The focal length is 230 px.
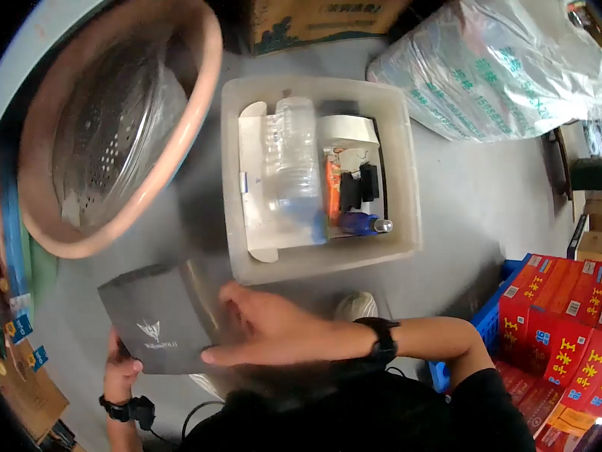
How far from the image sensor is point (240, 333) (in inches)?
8.13

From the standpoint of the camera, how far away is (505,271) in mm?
634

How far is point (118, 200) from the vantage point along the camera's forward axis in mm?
306

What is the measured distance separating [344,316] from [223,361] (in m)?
0.37

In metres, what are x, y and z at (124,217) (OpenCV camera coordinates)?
(-0.258, -0.012, 0.265)

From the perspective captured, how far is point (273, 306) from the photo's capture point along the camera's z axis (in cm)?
22.4

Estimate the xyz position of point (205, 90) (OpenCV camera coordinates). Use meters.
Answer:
(-0.141, -0.195, 0.273)

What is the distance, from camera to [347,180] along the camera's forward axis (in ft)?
1.50

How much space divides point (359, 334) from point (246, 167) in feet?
1.01

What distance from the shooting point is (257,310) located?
218 millimetres

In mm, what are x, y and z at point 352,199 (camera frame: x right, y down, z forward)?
(104, -55, 459)

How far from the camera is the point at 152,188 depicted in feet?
0.88

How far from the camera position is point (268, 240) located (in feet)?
1.27

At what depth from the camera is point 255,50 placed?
0.44 metres
